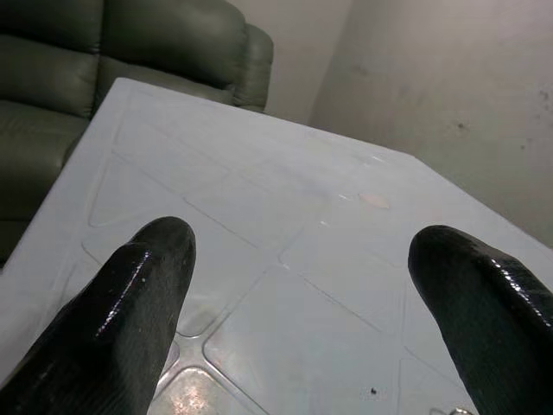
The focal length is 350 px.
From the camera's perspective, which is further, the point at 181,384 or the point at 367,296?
the point at 367,296

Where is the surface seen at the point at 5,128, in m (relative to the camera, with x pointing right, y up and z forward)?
(-0.712, 0.197, 0.901)

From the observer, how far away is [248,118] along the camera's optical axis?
70.1cm

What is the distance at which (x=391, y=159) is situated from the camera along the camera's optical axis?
0.776 metres

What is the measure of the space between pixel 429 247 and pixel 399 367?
0.161 m

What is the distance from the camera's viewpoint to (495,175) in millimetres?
935

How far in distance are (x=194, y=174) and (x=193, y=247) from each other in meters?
0.283

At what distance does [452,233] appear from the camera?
9.2cm

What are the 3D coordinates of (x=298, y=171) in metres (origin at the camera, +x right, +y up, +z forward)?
(0.027, 0.047, 0.502)

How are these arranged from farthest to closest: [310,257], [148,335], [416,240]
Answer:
[310,257], [416,240], [148,335]

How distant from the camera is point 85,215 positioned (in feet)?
0.806

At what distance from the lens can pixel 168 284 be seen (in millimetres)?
80

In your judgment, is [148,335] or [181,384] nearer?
[148,335]

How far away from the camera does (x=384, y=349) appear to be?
0.231 meters

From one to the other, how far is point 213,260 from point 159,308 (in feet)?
0.585

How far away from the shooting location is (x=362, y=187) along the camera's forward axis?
53.3 cm

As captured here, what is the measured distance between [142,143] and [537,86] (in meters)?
0.959

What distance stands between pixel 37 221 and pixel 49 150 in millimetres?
786

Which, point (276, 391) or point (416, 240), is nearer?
point (416, 240)

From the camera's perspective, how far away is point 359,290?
0.283 metres

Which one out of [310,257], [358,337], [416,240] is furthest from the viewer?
[310,257]

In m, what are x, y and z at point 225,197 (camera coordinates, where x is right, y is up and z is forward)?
(-0.055, 0.007, 0.349)
